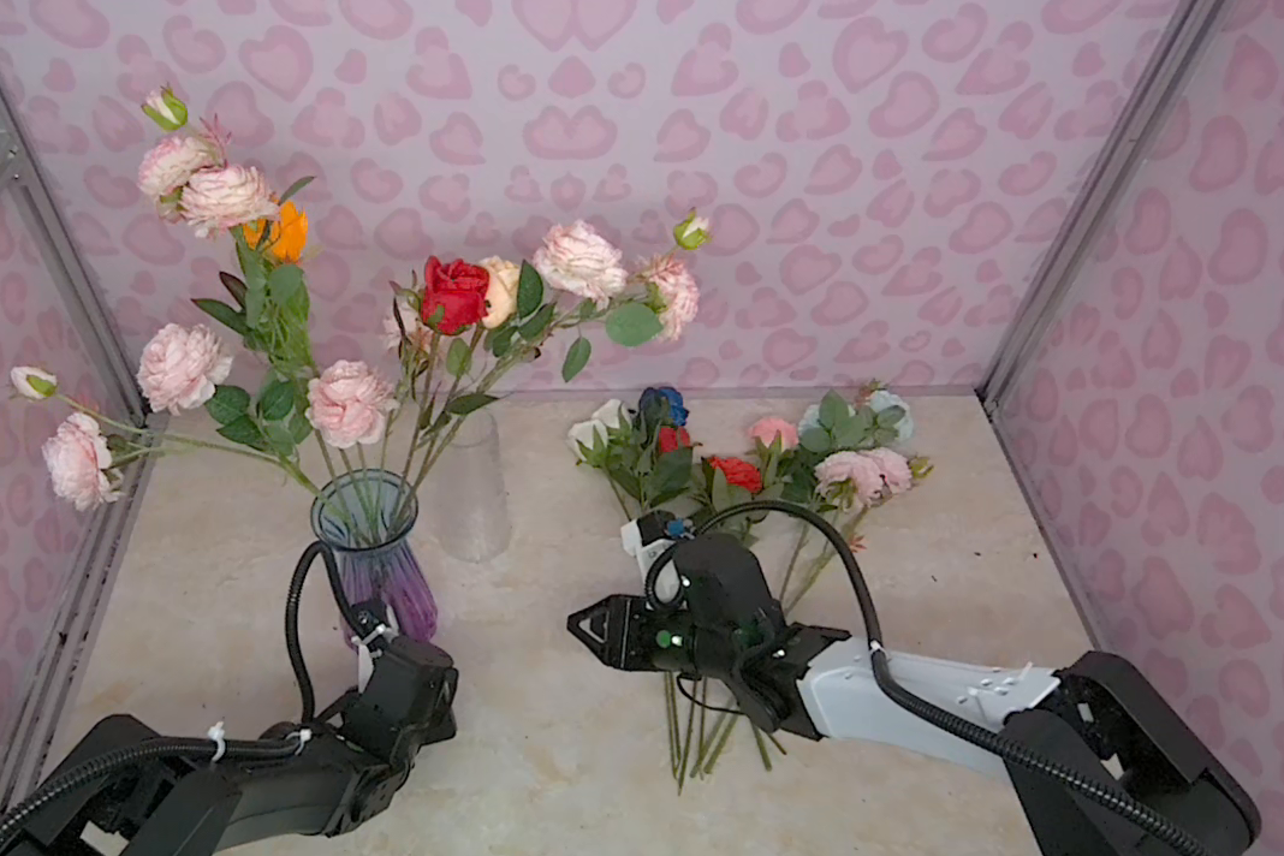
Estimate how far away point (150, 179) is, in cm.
73.8
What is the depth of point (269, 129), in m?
0.976
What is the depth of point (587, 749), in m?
0.918
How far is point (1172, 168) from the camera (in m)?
0.940
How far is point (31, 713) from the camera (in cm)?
99.0
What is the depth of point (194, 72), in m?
0.927
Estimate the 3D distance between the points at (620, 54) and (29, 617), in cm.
89.8
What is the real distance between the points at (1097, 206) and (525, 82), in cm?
65.9
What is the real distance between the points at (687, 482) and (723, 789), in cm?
37.2
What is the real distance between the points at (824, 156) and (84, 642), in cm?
99.7
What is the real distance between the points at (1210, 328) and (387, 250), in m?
0.886
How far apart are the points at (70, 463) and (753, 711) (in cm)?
55.6
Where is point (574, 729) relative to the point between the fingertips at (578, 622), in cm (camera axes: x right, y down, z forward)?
-0.3, 11.6, 3.2
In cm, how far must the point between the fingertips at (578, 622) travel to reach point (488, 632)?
14.5
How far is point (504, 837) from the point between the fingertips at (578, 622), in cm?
21.6
